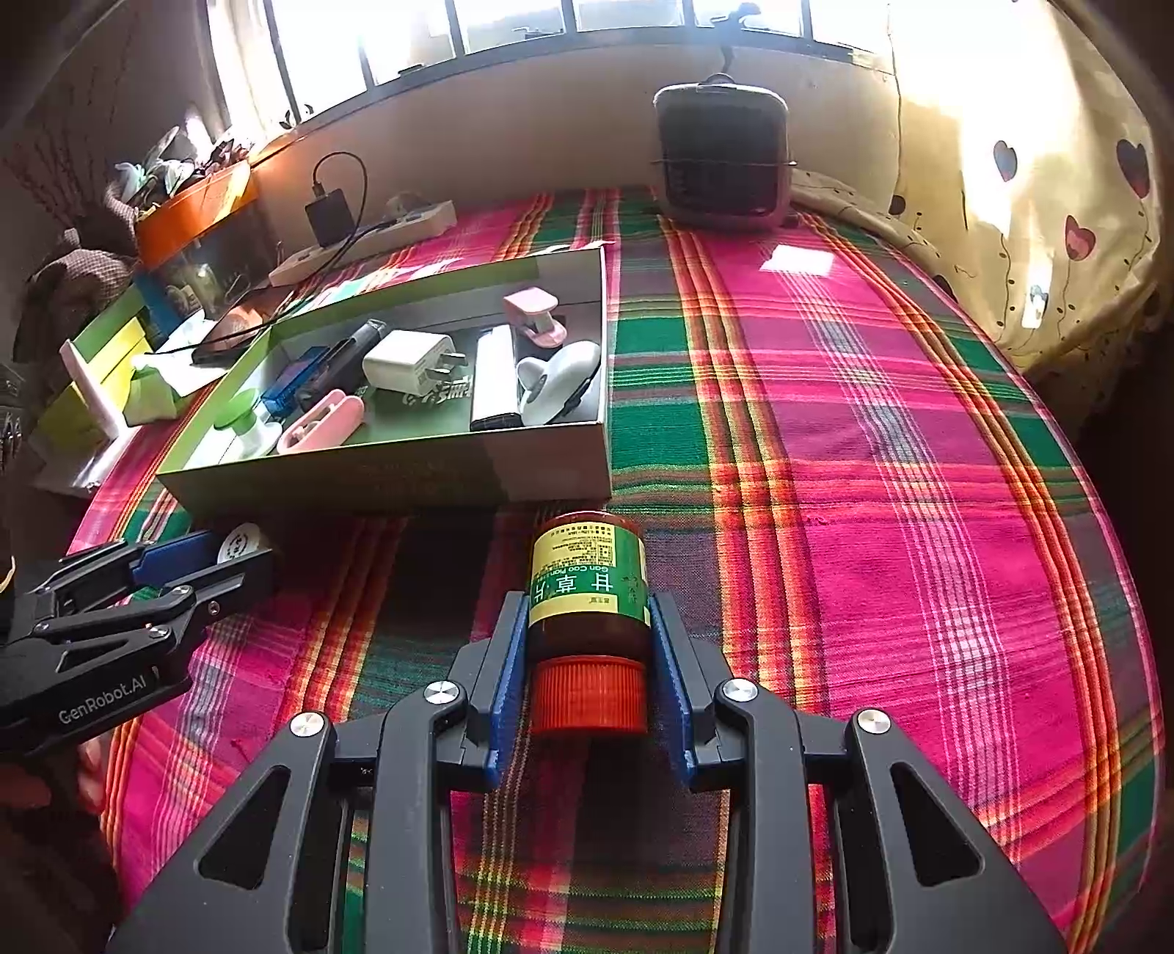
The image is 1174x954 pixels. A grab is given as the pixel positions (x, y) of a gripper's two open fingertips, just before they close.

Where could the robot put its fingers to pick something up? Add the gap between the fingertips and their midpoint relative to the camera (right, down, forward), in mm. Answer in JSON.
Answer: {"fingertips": [[398, 426], [472, 333]], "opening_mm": 78, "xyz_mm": [-75, -61, 219]}

